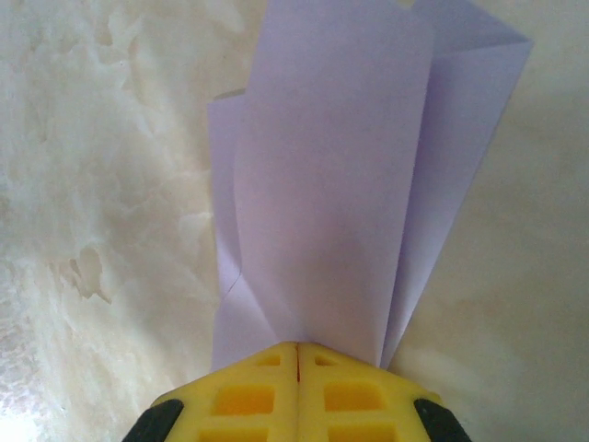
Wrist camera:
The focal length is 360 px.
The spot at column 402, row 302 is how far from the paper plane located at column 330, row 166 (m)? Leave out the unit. 0.032
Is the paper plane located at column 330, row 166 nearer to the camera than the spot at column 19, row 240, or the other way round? paper plane located at column 330, row 166
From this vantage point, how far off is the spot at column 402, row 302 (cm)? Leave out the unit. 7.4
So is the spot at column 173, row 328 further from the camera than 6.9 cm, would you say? Yes
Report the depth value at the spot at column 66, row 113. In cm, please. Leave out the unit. 16.7
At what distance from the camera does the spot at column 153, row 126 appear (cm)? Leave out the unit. 12.3
